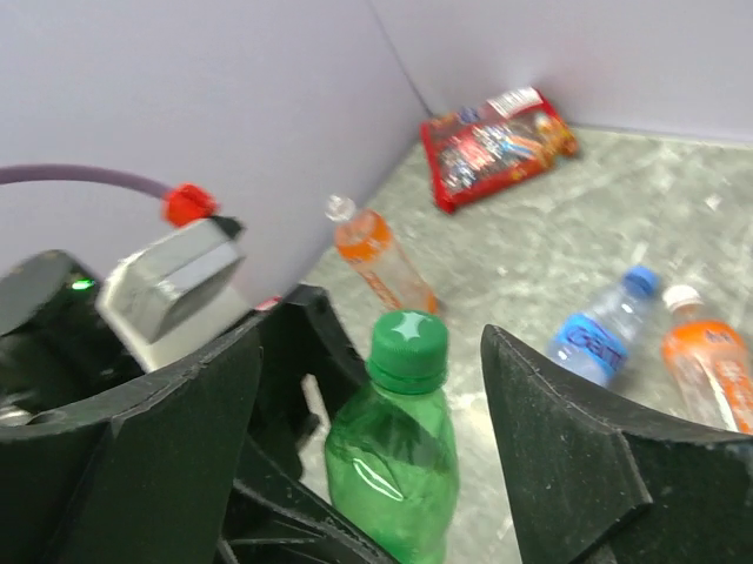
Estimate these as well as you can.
<question>With the gripper at the image centre, which of its sides is less likely to bump the white cap @ [680, 294], right or left?</question>
<answer>left</answer>
<question>Trimming the picture from its left side, which would disappear sooner: the orange bottle @ [367, 246] or the white cap @ [680, 294]?</question>
<answer>the orange bottle</answer>
